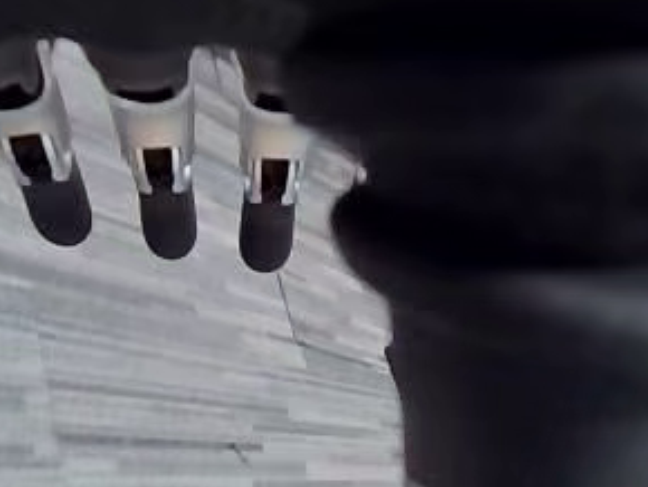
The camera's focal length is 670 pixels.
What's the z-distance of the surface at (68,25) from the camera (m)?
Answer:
0.077 meters.
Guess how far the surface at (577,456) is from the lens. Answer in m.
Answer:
0.062 meters.
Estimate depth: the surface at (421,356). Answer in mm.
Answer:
66 millimeters.
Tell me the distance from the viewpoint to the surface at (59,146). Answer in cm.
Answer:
14.5 centimeters.
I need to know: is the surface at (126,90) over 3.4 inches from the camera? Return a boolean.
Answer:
True
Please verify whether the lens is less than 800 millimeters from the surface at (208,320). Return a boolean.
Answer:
False
